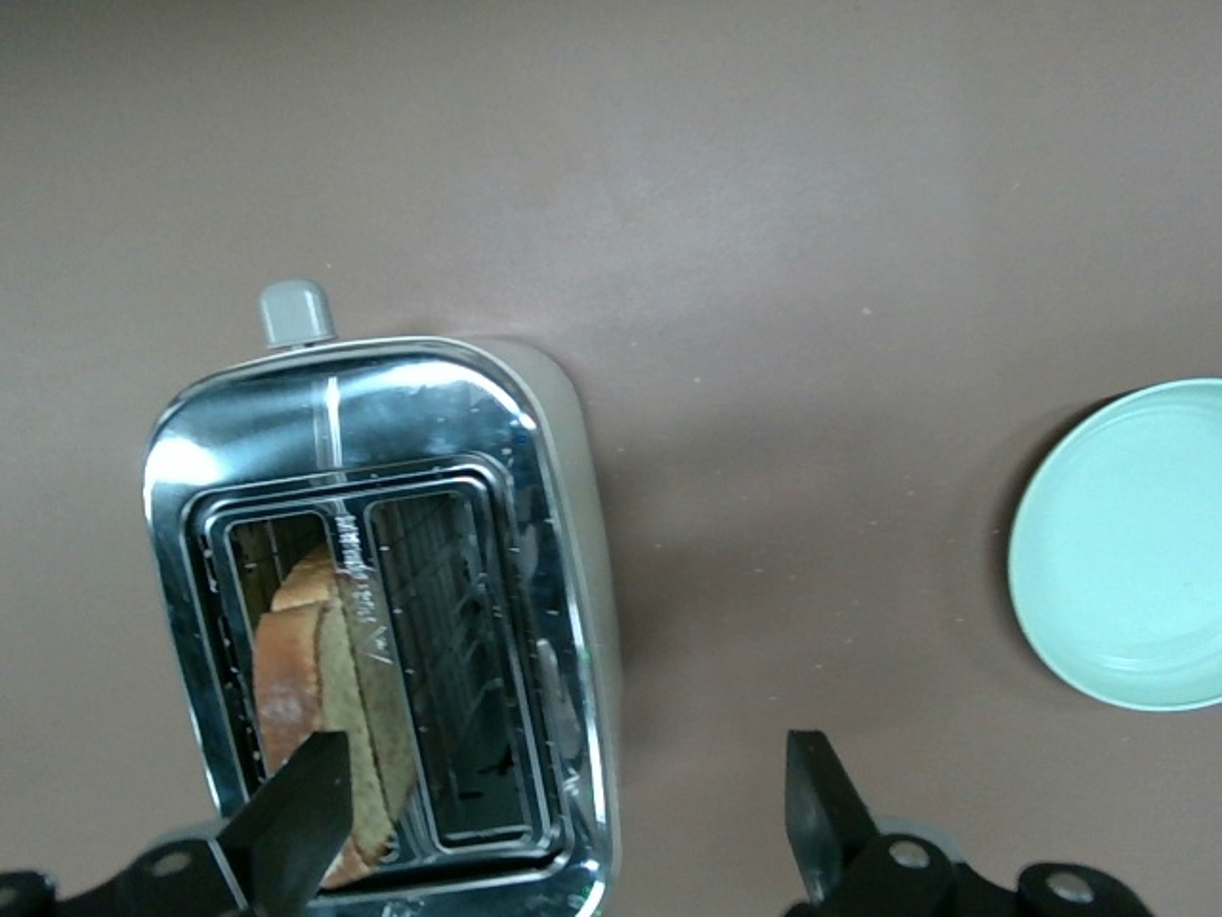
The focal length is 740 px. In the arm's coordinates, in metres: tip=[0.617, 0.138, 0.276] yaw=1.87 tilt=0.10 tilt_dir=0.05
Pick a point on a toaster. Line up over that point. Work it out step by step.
Toaster: pixel (426, 457)
Going straight down, the gripper lands at: (612, 482)
Offset right in the image ≈ -0.057 m
Offset up in the image ≈ 0.048 m
Image right, in the arm's axes = (cos(yaw), sin(yaw)) = (cos(1.87), sin(1.87)) = (-0.295, 0.956)
Image up, in the arm's axes = (-sin(yaw), cos(yaw)) = (-0.956, -0.295)
Move = offset right · image right + offset up · image up = -0.057 · (-0.295, 0.956) + 0.048 · (-0.956, -0.295) = (-0.029, -0.069) m
New position = tip + move = (0.617, 0.138) + (-0.029, -0.069) = (0.588, 0.069) m
Length of the move = √((-0.029)² + (-0.069)²) = 0.075 m
Lined up before the move (within 0.02 m)? 0.075 ≥ 0.02, so no
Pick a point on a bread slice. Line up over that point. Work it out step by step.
Bread slice: pixel (316, 682)
Going straight down, the gripper lands at: (612, 482)
Offset right in the image ≈ -0.084 m
Offset up in the image ≈ -0.015 m
Image right, in the arm's axes = (cos(yaw), sin(yaw)) = (cos(1.87), sin(1.87)) = (-0.295, 0.956)
Image up, in the arm's axes = (-sin(yaw), cos(yaw)) = (-0.956, -0.295)
Move = offset right · image right + offset up · image up = -0.084 · (-0.295, 0.956) + (-0.015) · (-0.956, -0.295) = (0.039, -0.076) m
New position = tip + move = (0.617, 0.138) + (0.039, -0.076) = (0.656, 0.062) m
Length of the move = √(0.039² + (-0.076)²) = 0.085 m
Lined up before the move (within 0.02 m)? 0.085 ≥ 0.02, so no
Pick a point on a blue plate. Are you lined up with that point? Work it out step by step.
Blue plate: pixel (1117, 524)
Going straight down, the gripper lands at: (612, 482)
Offset right in the image ≈ 0.304 m
Offset up in the image ≈ -0.030 m
Image right, in the arm's axes = (cos(yaw), sin(yaw)) = (cos(1.87), sin(1.87)) = (-0.295, 0.956)
Image up, in the arm's axes = (-sin(yaw), cos(yaw)) = (-0.956, -0.295)
Move = offset right · image right + offset up · image up = 0.304 · (-0.295, 0.956) + (-0.030) · (-0.956, -0.295) = (-0.061, 0.299) m
New position = tip + move = (0.617, 0.138) + (-0.061, 0.299) = (0.556, 0.437) m
Length of the move = √((-0.061)² + 0.299²) = 0.305 m
Lined up (within 0.02 m)? 0.305 ≥ 0.02, so no
